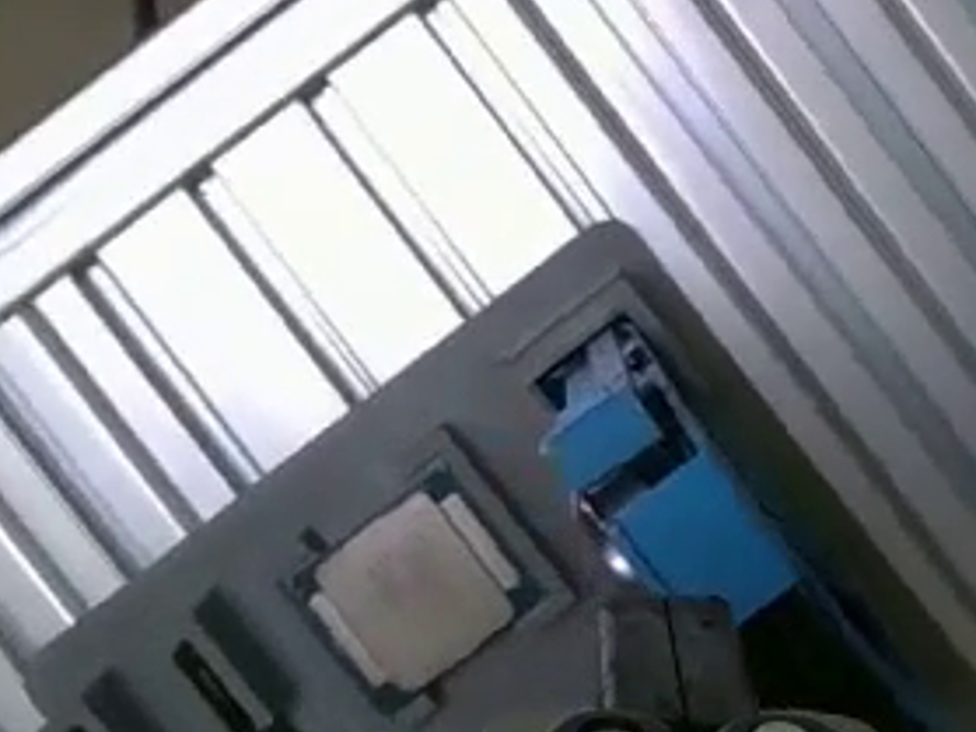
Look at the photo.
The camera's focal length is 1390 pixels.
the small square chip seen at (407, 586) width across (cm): 4
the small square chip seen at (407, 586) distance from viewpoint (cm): 36
